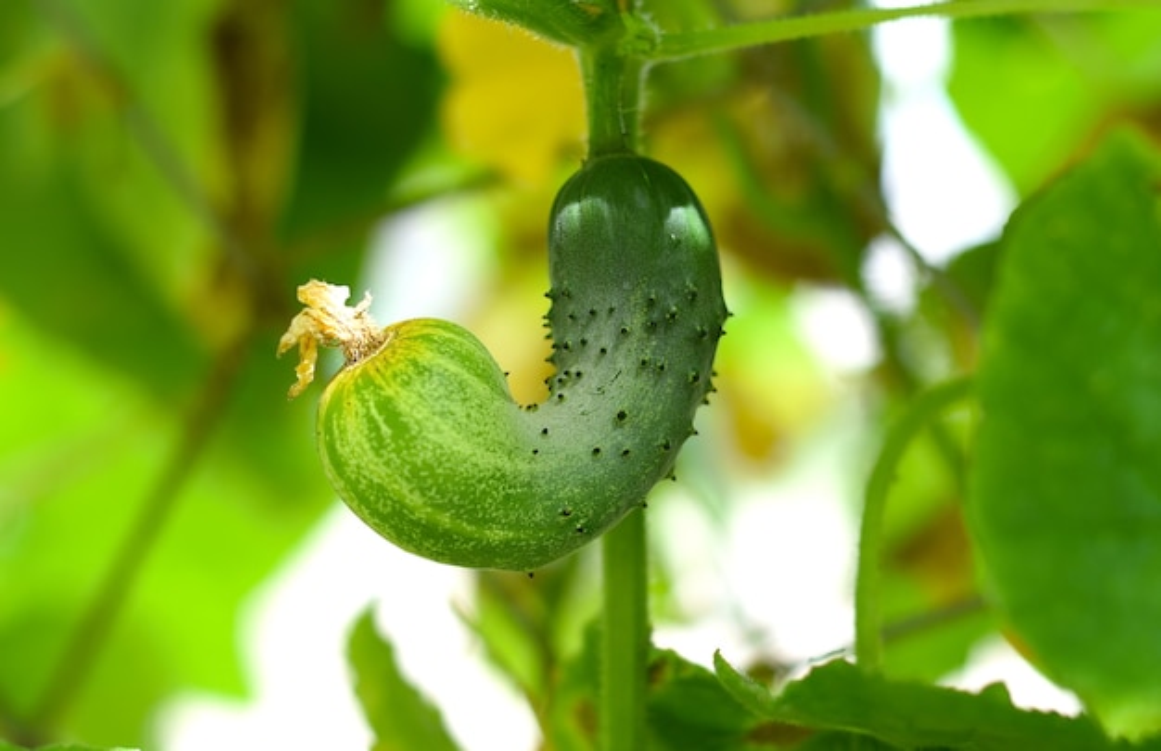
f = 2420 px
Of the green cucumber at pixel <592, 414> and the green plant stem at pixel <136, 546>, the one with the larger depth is the green plant stem.
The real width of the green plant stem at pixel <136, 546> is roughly 0.9 cm.
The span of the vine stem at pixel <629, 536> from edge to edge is 0.9 cm.
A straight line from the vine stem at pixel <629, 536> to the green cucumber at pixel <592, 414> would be 3.7 cm long.
